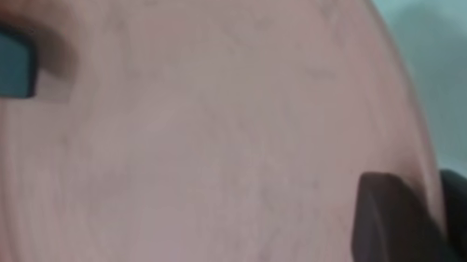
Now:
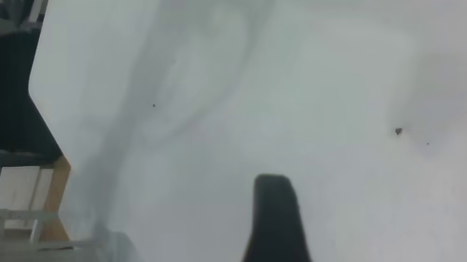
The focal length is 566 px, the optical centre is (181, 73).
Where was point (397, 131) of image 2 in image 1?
out of view
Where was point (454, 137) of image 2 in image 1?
out of view
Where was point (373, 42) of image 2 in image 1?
out of view
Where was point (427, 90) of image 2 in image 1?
out of view
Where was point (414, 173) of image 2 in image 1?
out of view
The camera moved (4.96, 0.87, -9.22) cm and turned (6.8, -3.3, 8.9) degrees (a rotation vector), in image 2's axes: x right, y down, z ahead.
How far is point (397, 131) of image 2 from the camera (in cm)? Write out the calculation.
Same point in image 1: out of view, so can't triangulate
Estimated depth ≈ 32.2 cm
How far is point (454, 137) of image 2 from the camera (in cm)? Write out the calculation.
Same point in image 1: out of view, so can't triangulate
Estimated depth ≈ 29.3 cm
